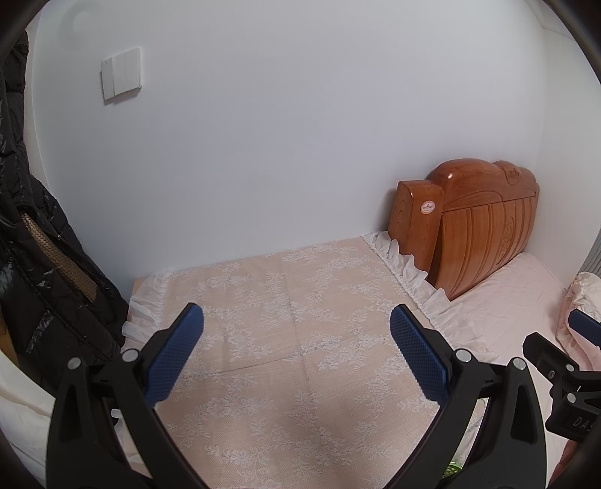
sensor-to-spot at pixel (334, 200) distance ... 0.587 m
distance camera to the spot at pixel (196, 214) ... 0.492 m
distance from the spot at pixel (305, 304) to the spot at pixel (210, 97) ... 0.467 m
est. distance the spot at pixel (400, 91) to the spot at pixel (196, 214) ... 0.587 m
the spot at pixel (450, 261) distance to camera ... 0.644 m
the spot at pixel (400, 91) distance to camera ... 0.447 m
